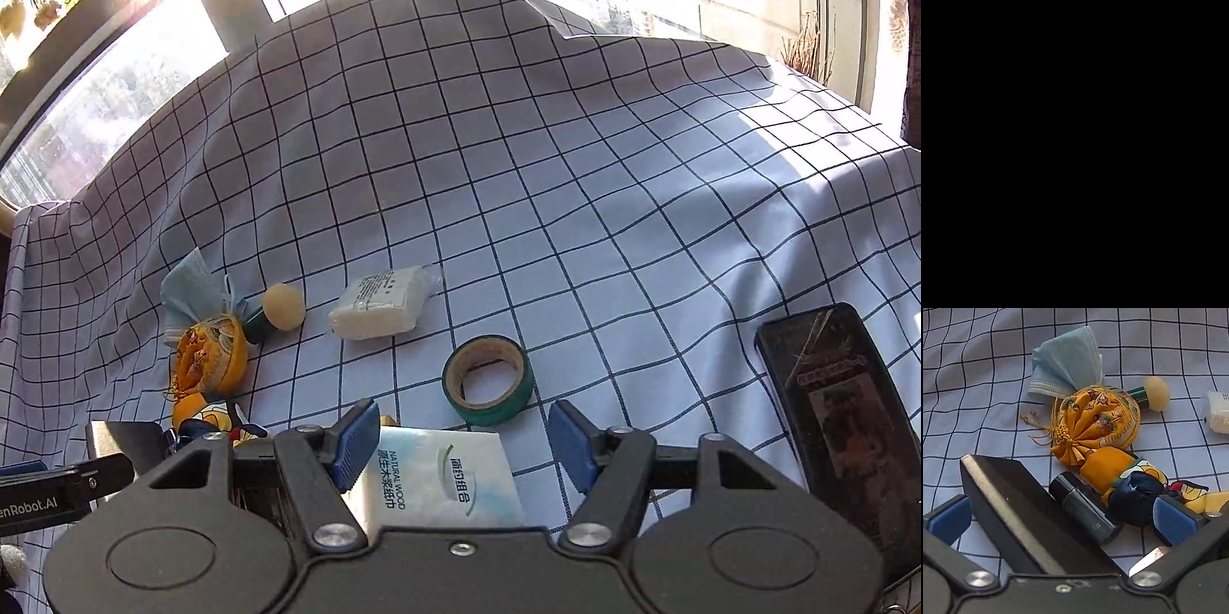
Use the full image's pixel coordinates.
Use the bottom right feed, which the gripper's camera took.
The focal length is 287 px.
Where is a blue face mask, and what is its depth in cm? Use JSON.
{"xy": [1067, 362], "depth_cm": 29.0}
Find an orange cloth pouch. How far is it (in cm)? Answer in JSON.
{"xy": [1096, 420], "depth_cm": 25.4}
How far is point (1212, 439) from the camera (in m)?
0.27
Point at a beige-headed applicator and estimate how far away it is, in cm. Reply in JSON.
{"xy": [1153, 399], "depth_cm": 28.6}
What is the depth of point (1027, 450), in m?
0.29
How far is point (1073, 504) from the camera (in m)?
0.22
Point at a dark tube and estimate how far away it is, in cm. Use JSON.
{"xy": [1084, 506], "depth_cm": 21.9}
